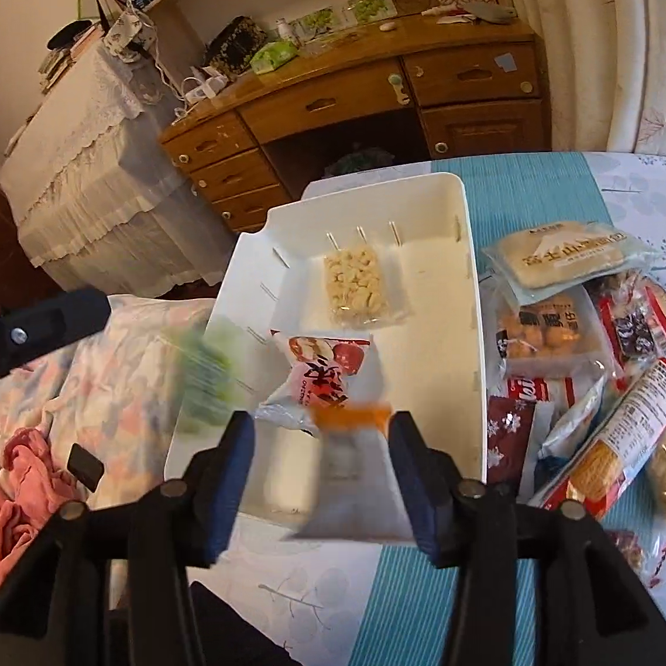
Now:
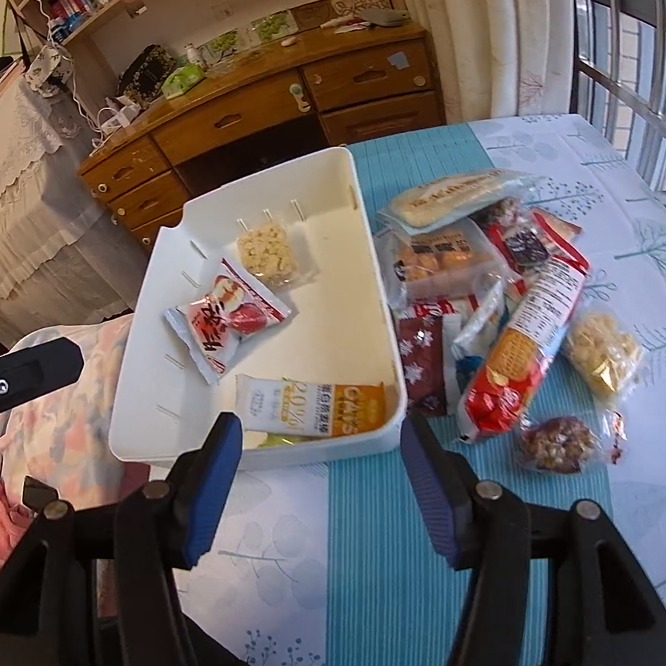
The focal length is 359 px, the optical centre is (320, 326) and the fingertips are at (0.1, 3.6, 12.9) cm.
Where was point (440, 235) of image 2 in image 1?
[549, 303]
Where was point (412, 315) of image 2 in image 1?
[505, 392]
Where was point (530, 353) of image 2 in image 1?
[613, 473]
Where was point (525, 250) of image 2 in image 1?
[632, 337]
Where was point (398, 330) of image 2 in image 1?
[489, 405]
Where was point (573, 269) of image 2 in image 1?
out of view
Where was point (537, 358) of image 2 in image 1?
[618, 479]
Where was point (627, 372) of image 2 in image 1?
out of view
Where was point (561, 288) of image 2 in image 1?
[661, 401]
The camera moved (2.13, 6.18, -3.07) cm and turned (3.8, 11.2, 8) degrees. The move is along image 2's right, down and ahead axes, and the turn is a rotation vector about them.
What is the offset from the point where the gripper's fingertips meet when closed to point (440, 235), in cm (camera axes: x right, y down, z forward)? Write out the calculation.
Same point in image 1: (549, 303)
Lens distortion: large, but it mostly cancels out here
With the camera's turn undone = (549, 303) rotated by (-3.8, -11.2, -8) degrees = (456, 304)
Parallax in y = 304 - 235 = 69 px
Pixels from centre = 304 - 326 = -22 px
Depth = (focal length × move down - pixels from centre × move ahead) / parallax = (359 × 6.18 - (-22) × (-3.07)) / 69 = (2218.62 - 67.54) / 69 = 2151.08 / 69 = 31.2 cm
Right of the camera ≈ 11.1 cm
Down from the camera ≈ -8.4 cm
Offset = (right, down, depth) - fingertips = (11.1, -8.4, 31.2) - (0.1, 3.6, 12.9) = (11.0, -12.0, 18.3) cm
Between the fingers? no
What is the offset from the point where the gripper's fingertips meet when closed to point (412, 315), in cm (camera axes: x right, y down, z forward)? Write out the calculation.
Same point in image 1: (505, 392)
Lens distortion: large, but it mostly cancels out here
With the camera's turn undone = (505, 392) rotated by (-3.8, -11.2, -8) degrees = (433, 391)
Parallax in y = 391 - 315 = 76 px
Pixels from centre = 391 - 326 = 65 px
Depth = (focal length × move down - pixels from centre × move ahead) / parallax = (359 × 6.18 - 65 × (-3.07)) / 76 = (2218.62 - (-199.55)) / 76 = 2418.17 / 76 = 31.8 cm
Right of the camera ≈ 8.3 cm
Down from the camera ≈ -1.0 cm
Offset = (right, down, depth) - fingertips = (8.3, -1.0, 31.8) - (0.1, 3.6, 12.9) = (8.2, -4.6, 18.9) cm
Between the fingers? no
